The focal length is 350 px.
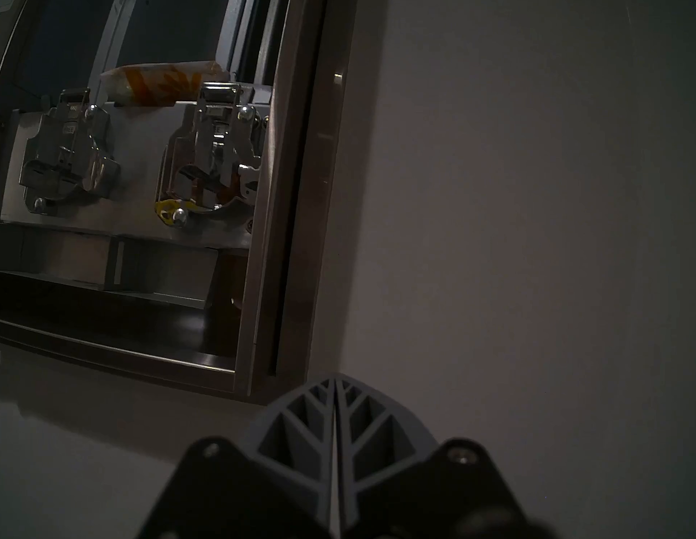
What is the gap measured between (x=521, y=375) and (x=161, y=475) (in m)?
0.312

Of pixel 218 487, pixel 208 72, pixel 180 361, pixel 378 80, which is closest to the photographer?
pixel 218 487

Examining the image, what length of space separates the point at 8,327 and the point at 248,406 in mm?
203

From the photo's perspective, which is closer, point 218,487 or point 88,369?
point 218,487

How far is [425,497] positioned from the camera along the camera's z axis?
60 millimetres

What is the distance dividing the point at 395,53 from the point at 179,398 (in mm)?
327

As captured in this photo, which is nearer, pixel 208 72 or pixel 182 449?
pixel 208 72

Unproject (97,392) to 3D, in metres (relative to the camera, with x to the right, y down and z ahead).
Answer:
(-0.221, 0.108, 0.276)

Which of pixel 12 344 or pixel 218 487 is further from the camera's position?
pixel 12 344

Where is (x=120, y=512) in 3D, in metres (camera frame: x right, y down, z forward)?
(-0.212, 0.227, 0.273)

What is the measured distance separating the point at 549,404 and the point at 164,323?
0.292 meters

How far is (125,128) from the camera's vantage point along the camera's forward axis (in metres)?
0.241

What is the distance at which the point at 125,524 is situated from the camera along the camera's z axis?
27.3 centimetres

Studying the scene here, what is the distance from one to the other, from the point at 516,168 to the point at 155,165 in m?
0.265

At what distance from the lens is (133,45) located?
0.255 metres

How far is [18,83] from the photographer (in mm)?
252

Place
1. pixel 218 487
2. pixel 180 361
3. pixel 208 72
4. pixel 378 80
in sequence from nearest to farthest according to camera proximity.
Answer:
1. pixel 218 487
2. pixel 180 361
3. pixel 208 72
4. pixel 378 80

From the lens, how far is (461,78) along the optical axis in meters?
0.264

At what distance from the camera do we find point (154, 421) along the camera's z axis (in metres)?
0.273

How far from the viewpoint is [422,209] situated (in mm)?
264

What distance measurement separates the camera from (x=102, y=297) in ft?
0.759

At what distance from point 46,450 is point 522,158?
0.503m

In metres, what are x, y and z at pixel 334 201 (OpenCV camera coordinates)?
(-0.010, -0.051, 0.266)
